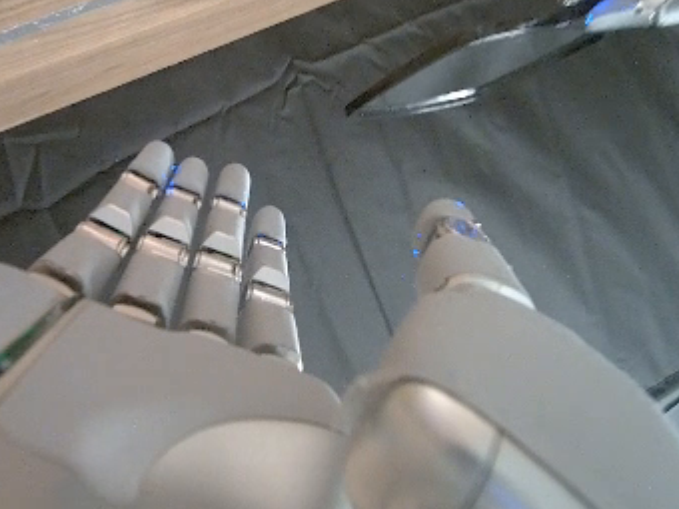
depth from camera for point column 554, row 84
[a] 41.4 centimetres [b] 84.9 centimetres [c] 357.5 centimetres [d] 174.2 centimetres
b
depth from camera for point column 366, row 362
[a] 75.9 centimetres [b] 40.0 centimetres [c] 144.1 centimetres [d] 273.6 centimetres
a
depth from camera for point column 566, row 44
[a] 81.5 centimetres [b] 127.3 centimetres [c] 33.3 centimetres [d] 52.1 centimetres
c
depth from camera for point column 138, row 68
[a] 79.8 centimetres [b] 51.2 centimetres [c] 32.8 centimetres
b
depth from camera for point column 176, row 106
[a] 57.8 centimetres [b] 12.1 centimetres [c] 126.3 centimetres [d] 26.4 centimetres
a
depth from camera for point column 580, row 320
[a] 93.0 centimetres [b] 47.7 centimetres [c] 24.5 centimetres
a
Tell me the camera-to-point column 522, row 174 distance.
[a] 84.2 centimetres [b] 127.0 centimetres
a
